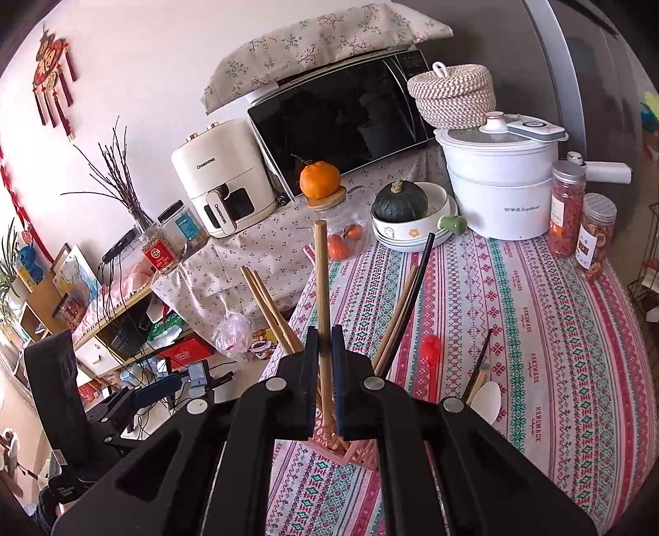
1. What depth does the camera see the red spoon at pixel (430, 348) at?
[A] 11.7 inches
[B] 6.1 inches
A
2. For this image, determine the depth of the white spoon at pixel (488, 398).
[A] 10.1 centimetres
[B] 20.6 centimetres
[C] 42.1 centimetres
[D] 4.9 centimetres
B
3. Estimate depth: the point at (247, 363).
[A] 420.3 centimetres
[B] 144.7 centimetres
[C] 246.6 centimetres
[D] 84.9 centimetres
D
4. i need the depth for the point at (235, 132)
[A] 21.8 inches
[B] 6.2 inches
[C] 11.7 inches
A
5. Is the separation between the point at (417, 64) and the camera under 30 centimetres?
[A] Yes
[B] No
B
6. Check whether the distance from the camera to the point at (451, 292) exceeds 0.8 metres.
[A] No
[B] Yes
A
